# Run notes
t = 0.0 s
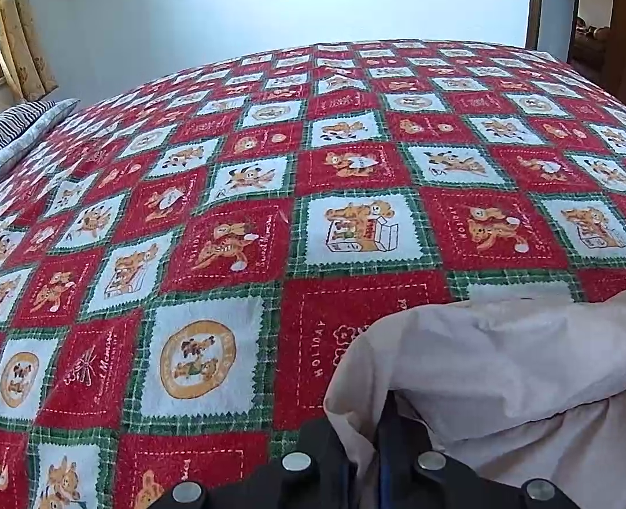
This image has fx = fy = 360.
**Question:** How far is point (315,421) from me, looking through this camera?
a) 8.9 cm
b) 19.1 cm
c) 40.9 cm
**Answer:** a

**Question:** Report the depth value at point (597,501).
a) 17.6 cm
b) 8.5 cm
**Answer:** b

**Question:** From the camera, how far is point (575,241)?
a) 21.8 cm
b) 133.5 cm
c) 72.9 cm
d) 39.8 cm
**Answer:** a

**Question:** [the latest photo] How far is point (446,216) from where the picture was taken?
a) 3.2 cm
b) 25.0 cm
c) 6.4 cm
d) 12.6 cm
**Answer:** b

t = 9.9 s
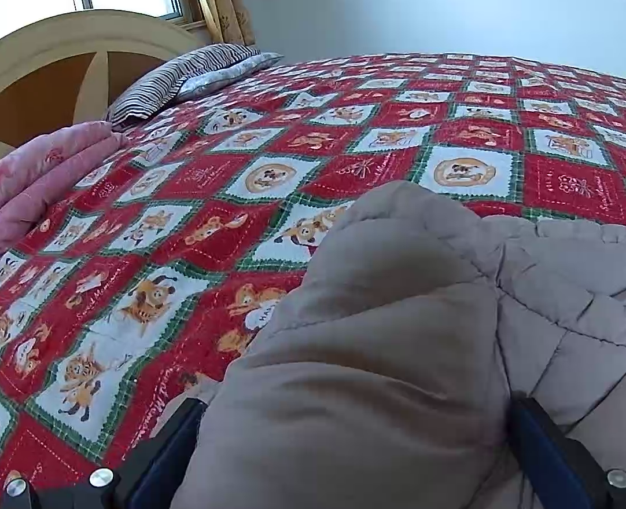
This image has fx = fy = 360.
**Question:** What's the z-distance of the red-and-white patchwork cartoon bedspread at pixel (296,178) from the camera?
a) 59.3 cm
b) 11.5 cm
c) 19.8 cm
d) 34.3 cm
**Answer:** d

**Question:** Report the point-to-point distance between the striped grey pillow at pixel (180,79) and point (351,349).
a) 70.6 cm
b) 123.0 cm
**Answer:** b

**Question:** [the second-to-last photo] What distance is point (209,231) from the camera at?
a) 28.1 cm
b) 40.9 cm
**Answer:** a

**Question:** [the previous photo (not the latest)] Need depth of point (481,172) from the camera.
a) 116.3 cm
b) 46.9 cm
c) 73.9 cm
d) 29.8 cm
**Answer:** d

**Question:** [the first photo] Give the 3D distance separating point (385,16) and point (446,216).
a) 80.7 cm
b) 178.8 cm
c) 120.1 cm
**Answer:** b

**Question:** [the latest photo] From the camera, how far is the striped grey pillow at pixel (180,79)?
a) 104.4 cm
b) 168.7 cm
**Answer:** a

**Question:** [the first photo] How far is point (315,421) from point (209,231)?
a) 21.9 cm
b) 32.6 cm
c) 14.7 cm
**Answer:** a

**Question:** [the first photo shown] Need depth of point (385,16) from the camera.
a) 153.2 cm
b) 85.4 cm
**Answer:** a

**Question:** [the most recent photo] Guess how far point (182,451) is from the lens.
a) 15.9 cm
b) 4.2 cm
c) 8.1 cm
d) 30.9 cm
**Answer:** c

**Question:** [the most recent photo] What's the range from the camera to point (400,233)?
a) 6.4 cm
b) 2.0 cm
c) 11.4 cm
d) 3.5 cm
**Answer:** c

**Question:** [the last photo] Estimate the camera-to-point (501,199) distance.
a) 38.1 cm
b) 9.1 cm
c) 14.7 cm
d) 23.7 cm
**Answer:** d

